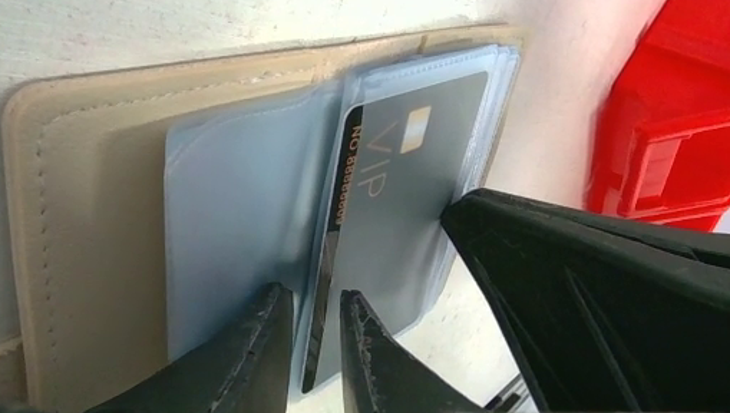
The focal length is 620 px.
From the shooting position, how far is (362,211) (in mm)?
149

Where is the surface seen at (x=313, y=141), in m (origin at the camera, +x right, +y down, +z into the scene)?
(-0.011, -0.013, 0.128)

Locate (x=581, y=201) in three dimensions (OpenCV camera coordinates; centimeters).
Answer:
(14.9, -0.3, 43.6)

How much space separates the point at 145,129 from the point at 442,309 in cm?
20.8

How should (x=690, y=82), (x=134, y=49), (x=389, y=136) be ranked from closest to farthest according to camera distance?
1. (x=134, y=49)
2. (x=389, y=136)
3. (x=690, y=82)

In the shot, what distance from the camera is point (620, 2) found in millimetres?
286

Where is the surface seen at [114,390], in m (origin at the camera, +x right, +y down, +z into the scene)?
(-0.048, 0.035, 0.114)

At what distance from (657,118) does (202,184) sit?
0.291 meters

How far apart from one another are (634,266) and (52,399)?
13.1cm

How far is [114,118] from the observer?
0.089m

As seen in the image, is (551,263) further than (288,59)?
Yes

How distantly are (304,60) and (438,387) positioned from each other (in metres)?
0.067

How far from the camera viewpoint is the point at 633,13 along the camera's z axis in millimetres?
316

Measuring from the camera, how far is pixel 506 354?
48.4 cm

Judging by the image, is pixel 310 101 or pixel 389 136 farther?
pixel 389 136

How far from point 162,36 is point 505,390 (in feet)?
1.708

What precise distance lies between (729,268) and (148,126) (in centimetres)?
14.2

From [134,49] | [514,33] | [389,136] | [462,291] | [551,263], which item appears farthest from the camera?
[462,291]

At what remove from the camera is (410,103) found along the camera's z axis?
144 mm

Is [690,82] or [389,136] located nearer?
[389,136]

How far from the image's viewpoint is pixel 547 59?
24.2cm

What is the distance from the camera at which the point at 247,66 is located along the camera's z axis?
107 mm

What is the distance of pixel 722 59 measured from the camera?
330 millimetres
